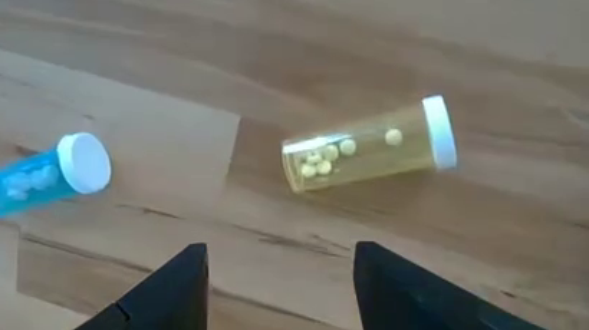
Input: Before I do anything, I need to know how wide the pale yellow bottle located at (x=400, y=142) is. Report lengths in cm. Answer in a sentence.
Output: The pale yellow bottle located at (x=400, y=142) has a width of 2.5 cm.
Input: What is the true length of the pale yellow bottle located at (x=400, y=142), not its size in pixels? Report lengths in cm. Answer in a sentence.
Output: From one end to the other, the pale yellow bottle located at (x=400, y=142) is roughly 7.0 cm.
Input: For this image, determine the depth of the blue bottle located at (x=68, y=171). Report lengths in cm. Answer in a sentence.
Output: Relative to the camera, the blue bottle located at (x=68, y=171) sits at a depth of 19.8 cm.
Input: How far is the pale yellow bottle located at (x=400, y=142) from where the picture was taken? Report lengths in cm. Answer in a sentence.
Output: The scene depth at the pale yellow bottle located at (x=400, y=142) is 19.2 cm.
